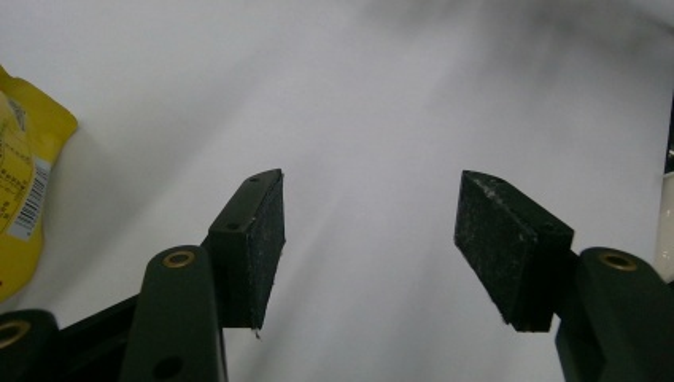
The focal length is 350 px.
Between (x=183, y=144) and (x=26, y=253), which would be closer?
(x=26, y=253)

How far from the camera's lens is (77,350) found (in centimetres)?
6.0

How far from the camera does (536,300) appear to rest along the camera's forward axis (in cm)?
7.5

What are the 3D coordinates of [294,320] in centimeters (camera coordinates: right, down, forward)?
(-1.9, 5.8, 15.5)

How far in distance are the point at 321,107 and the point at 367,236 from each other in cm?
8.0

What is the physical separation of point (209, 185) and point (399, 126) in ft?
0.373

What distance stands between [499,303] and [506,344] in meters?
0.112

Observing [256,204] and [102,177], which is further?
[102,177]

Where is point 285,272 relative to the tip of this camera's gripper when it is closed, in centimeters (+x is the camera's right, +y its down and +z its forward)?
(-3.4, 3.7, 5.1)

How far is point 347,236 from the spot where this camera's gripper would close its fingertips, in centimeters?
6.7

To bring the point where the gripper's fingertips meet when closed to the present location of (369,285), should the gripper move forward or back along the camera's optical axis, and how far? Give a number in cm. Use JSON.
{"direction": "forward", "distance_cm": 5.7}

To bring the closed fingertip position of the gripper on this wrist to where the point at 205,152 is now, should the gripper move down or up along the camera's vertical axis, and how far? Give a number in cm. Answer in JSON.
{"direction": "up", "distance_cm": 2.2}

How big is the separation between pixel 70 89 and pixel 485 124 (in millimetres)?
237

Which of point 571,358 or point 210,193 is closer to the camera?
point 571,358

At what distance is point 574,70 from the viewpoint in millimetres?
259

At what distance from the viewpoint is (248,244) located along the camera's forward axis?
2.85 inches

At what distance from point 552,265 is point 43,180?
7.17 inches

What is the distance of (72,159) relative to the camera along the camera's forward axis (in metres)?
0.162

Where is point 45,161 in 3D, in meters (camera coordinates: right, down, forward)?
(-0.125, -0.013, 0.146)

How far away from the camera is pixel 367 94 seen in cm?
21.2

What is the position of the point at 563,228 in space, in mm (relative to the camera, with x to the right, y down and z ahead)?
(48, 8, 72)

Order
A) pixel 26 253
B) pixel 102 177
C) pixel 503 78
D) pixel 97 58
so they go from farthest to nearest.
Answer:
pixel 503 78 → pixel 97 58 → pixel 102 177 → pixel 26 253

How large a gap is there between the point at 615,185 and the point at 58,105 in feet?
1.055

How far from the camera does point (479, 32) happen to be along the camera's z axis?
25.4 centimetres

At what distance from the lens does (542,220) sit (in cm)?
7.5

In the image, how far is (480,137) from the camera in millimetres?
219

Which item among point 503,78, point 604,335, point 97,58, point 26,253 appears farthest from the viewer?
point 503,78
